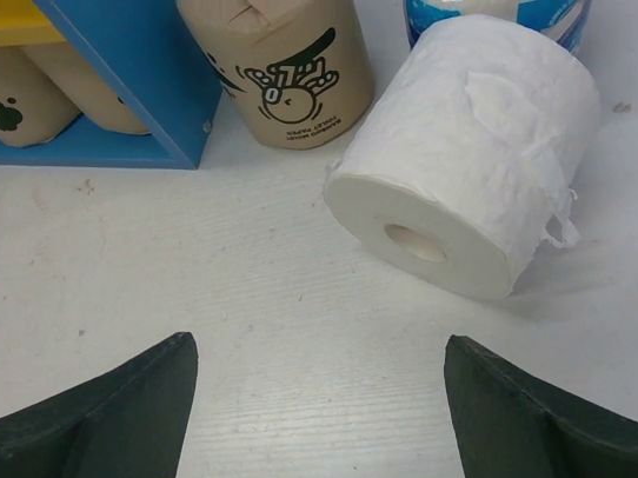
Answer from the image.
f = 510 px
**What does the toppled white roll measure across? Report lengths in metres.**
0.110

